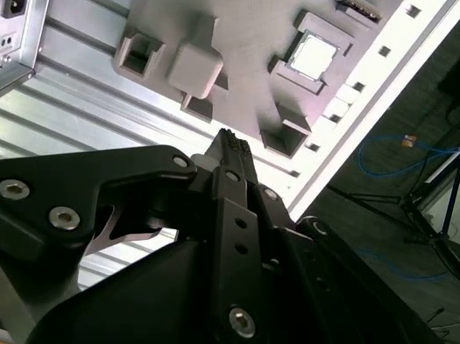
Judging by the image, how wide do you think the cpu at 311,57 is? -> 3.6 cm
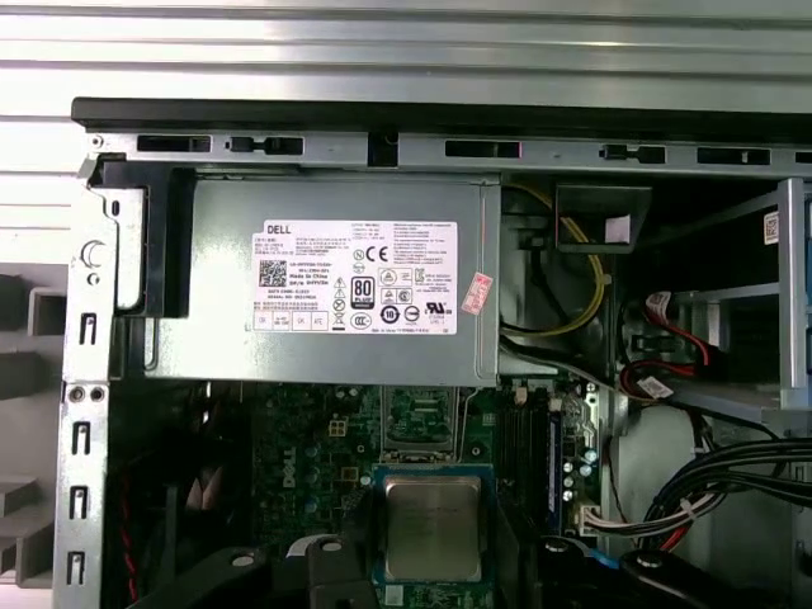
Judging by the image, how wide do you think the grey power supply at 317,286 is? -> 7.8 cm
